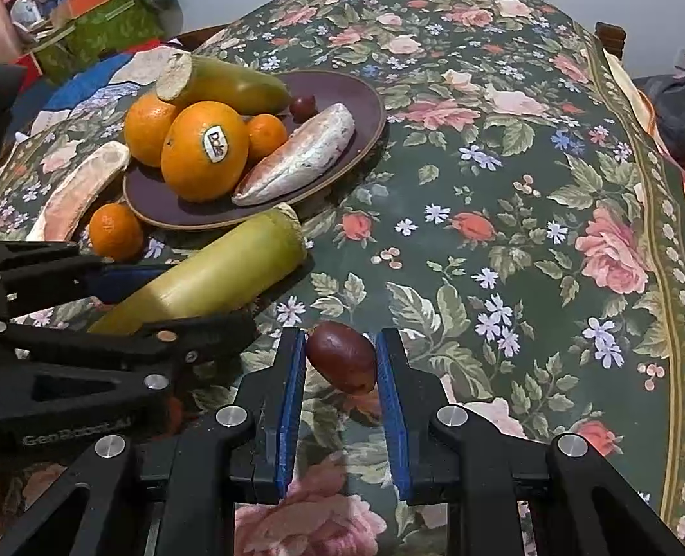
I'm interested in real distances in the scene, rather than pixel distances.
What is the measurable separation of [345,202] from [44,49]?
1771 millimetres

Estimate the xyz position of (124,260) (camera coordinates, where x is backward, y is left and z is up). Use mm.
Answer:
(-217, 133, 9)

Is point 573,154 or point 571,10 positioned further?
point 571,10

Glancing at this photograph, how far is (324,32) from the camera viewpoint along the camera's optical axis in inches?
16.35

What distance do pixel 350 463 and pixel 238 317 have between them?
7.5 cm

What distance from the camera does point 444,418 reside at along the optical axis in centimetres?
8.0

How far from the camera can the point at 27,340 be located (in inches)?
3.65

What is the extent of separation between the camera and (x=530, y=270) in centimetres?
18.9

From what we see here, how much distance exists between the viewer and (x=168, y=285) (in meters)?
0.164

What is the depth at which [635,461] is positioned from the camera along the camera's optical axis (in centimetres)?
12.5

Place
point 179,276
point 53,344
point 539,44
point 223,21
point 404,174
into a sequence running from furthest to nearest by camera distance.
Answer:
point 223,21, point 539,44, point 404,174, point 179,276, point 53,344

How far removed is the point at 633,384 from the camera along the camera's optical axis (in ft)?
0.483

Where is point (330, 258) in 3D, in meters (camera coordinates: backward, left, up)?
(-0.198, 0.006, 0.010)

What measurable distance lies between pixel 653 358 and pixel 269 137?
0.256m

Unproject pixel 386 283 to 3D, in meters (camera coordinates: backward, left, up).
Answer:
(-0.184, -0.020, -0.003)

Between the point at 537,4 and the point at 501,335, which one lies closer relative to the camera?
the point at 501,335

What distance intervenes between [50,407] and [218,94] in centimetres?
21.4

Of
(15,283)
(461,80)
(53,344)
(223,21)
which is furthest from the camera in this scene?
(223,21)

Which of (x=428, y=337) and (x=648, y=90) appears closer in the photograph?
(x=428, y=337)

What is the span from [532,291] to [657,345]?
0.255ft

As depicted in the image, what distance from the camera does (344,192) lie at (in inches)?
8.95

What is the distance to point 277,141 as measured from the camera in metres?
0.242

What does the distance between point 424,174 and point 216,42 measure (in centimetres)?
54.8
